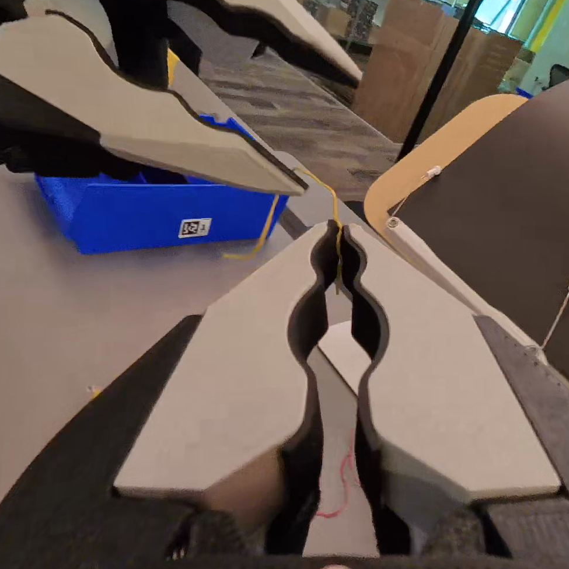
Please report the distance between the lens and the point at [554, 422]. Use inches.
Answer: 2.7 in
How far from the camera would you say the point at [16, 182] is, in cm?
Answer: 65.9 cm
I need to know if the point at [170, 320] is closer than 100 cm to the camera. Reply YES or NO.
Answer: YES
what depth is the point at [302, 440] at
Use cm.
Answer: 7.1 cm
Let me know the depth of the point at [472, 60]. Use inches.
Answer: 135.0 in
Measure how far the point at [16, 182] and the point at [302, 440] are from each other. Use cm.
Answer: 70.0 cm
